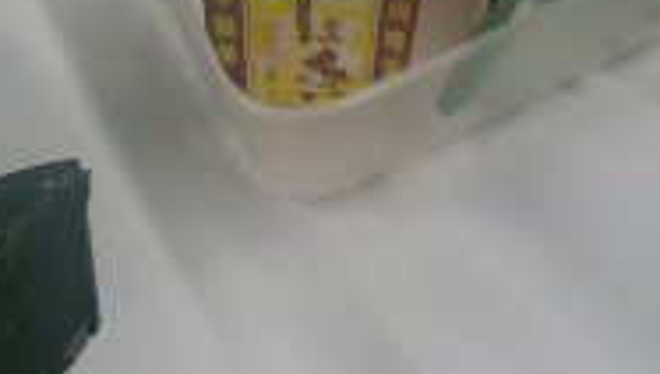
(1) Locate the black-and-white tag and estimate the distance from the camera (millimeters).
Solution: Not in frame.
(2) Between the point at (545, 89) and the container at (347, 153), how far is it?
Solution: 75 millimeters.
